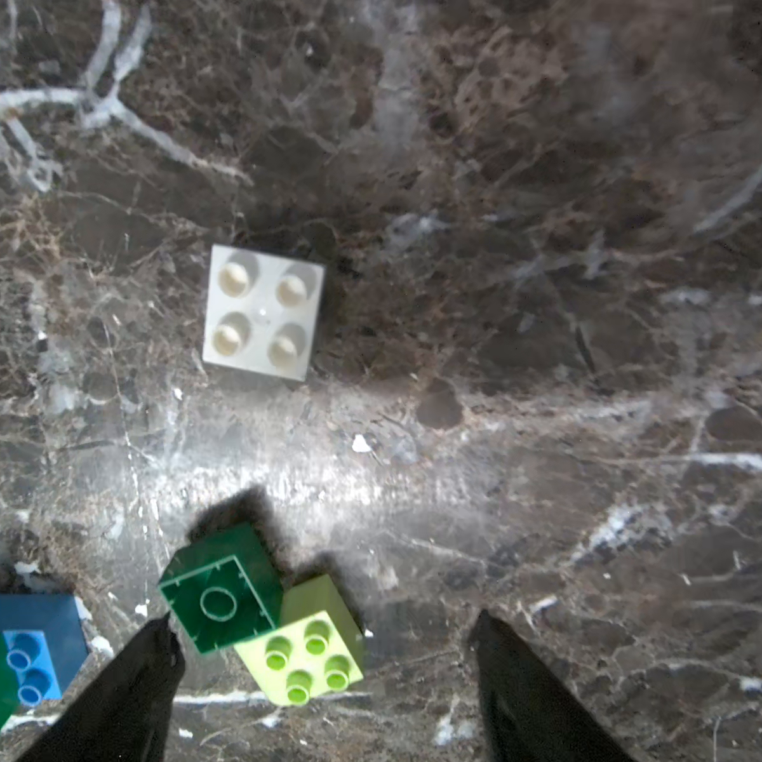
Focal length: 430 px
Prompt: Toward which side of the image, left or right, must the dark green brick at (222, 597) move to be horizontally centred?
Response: right

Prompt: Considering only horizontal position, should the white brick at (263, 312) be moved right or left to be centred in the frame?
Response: right

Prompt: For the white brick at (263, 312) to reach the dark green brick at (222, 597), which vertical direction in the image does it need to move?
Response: down

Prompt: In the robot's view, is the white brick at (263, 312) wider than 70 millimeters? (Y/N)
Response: N

